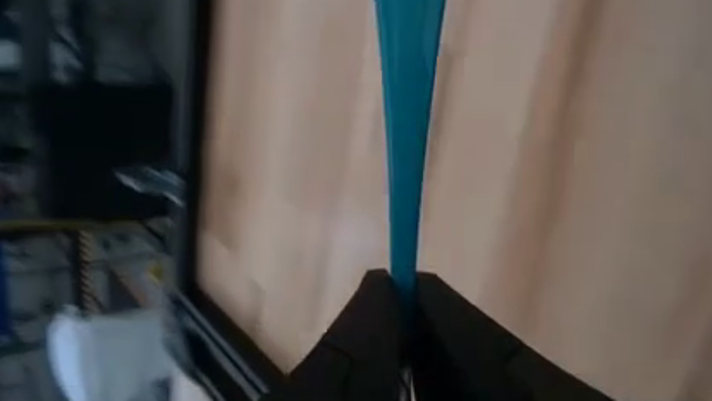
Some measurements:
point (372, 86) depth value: 11.5 inches
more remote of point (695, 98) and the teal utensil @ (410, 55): point (695, 98)
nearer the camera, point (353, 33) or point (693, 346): point (693, 346)
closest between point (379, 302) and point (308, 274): point (379, 302)
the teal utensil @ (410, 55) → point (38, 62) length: 99.3 inches
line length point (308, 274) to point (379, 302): 10.3 inches
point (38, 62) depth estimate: 86.7 inches
